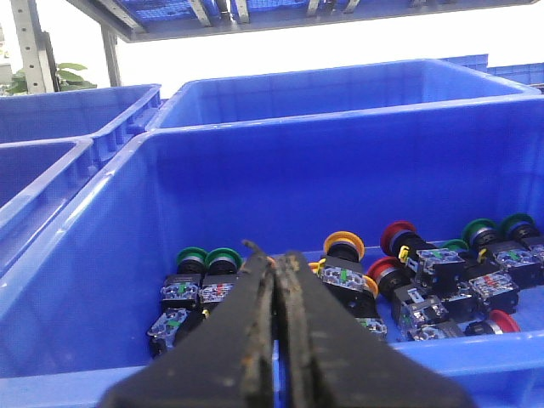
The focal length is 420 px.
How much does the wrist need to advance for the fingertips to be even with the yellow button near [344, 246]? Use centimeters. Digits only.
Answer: 24.4
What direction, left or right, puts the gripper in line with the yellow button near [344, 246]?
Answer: right
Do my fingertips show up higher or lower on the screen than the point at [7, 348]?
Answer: higher
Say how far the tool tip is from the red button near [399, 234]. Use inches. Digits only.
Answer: 12.3
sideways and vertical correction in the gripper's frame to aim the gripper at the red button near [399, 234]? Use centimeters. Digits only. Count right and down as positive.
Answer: 12.5, 11.2
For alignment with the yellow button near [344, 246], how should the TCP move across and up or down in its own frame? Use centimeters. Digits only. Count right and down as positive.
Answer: 7.0, 11.5
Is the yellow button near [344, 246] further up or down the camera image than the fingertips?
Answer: up
